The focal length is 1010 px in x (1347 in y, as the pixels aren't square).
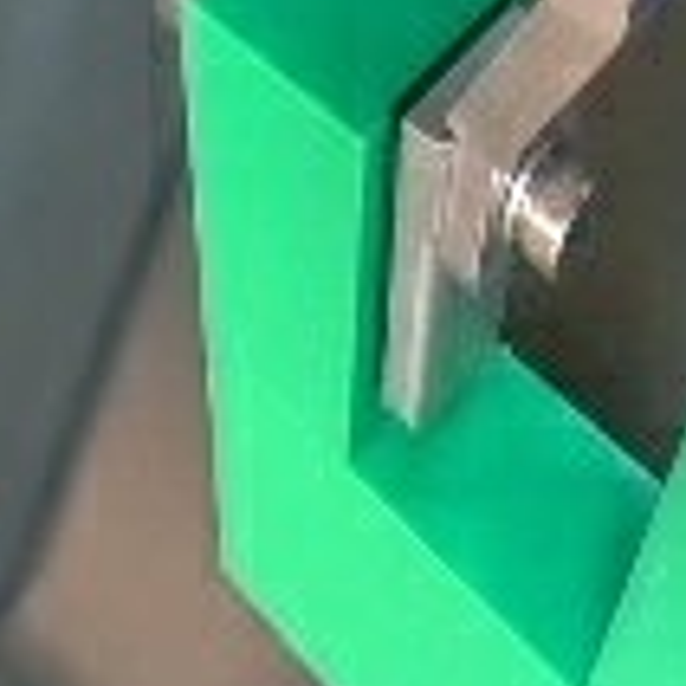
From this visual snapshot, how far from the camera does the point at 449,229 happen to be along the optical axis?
0.115m

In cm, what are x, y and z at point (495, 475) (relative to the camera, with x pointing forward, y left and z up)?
(14.4, -2.1, -1.4)

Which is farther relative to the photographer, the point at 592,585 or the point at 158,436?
the point at 158,436

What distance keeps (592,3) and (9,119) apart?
15.02 inches

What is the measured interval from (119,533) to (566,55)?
415 mm

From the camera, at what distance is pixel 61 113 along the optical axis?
0.449 metres

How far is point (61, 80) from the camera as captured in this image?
17.52 inches

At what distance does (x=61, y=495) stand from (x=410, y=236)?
1.367ft

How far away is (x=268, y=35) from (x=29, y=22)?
344mm

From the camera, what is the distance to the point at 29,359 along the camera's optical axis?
473mm

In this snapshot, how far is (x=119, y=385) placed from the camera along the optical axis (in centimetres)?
49.0

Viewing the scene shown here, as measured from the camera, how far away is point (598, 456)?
5.76 inches

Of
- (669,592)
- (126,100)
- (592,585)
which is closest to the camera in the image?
(669,592)

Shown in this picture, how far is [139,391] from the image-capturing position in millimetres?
487

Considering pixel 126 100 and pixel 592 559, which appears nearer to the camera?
pixel 592 559

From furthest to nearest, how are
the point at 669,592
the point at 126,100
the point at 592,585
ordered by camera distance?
the point at 126,100 > the point at 592,585 > the point at 669,592

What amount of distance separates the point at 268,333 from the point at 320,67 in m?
0.033

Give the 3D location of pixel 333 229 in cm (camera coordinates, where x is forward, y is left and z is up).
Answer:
(12.3, 0.1, 1.0)

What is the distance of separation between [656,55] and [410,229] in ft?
1.049

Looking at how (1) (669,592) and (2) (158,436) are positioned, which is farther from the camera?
(2) (158,436)

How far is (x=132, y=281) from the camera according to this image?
487 millimetres

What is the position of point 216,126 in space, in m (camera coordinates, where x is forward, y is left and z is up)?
(0.132, 0.016, 0.021)

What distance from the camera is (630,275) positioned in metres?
0.412
